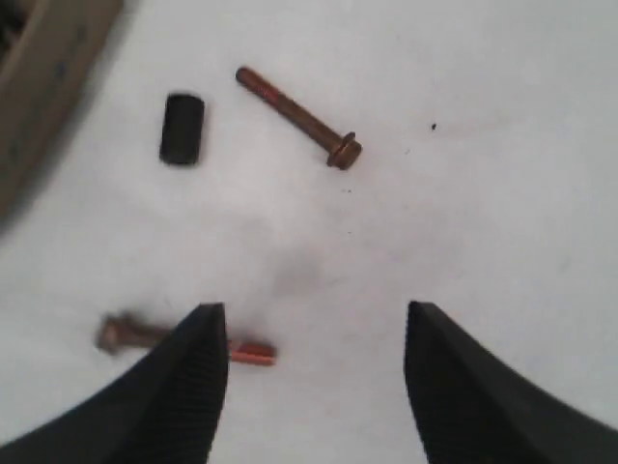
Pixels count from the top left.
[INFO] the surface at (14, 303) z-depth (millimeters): 189
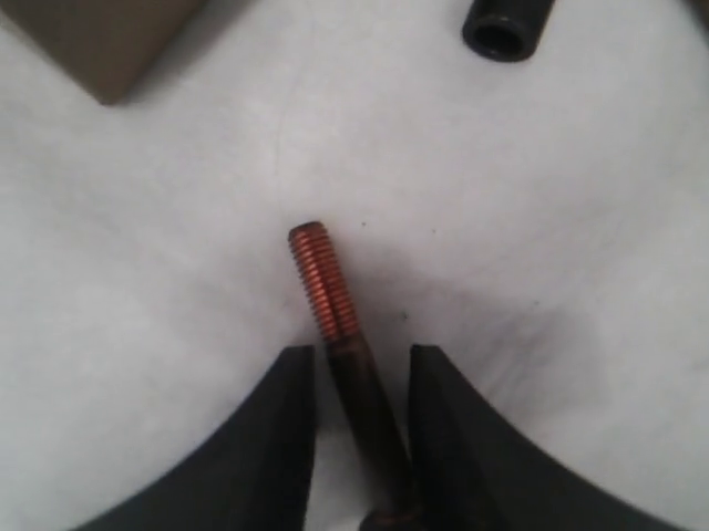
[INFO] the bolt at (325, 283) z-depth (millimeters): 116
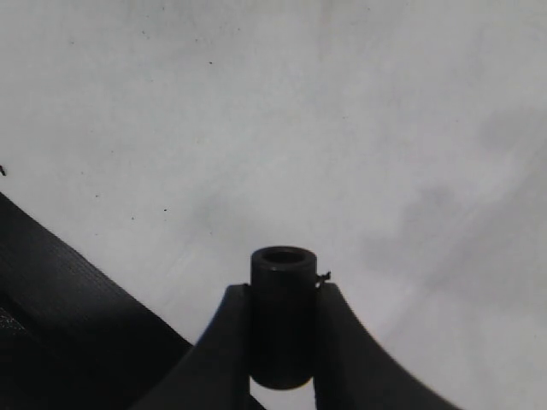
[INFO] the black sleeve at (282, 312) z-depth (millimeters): 104
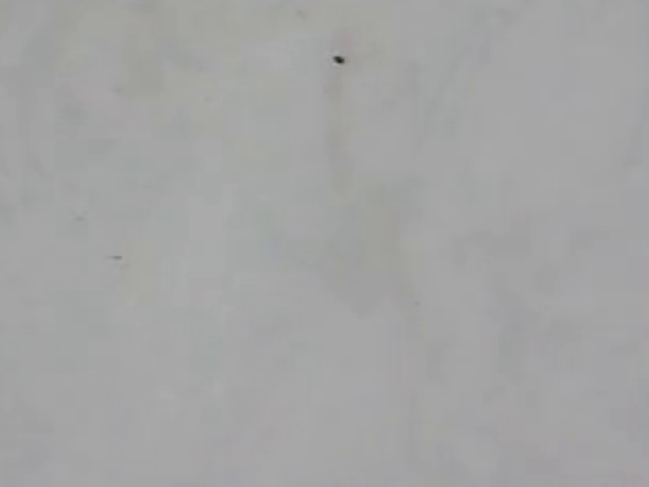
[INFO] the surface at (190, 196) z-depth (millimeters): 331
